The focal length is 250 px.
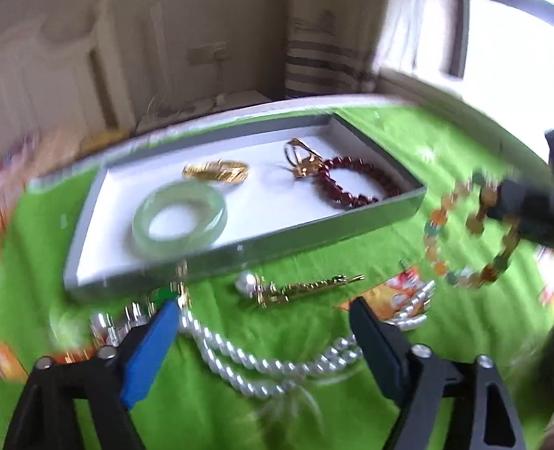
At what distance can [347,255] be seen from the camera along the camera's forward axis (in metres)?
0.176

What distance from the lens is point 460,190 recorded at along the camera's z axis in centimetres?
10.6

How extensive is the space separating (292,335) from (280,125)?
23.8cm

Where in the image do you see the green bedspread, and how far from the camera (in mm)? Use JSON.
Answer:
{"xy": [225, 415], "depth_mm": 100}

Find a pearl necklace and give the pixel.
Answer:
(265, 358)

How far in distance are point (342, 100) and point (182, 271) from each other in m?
0.437

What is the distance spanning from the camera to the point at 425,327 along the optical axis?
5.21 inches

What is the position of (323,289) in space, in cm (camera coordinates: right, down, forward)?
(3.0, 4.1, 15.5)

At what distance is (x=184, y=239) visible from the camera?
16.1 cm

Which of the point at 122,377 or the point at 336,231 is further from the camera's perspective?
the point at 336,231

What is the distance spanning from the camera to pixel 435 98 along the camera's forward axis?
17.16 inches

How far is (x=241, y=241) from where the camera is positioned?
0.148 meters

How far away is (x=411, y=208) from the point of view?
191 millimetres

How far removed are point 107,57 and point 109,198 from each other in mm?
829

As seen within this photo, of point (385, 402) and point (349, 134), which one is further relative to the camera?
point (349, 134)

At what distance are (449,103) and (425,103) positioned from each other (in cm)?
7.2

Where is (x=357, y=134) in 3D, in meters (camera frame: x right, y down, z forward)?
(0.092, -0.104, 0.261)

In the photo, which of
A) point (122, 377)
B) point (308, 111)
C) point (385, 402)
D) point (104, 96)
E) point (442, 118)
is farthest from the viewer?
point (104, 96)

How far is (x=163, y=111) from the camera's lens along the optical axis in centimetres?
84.8
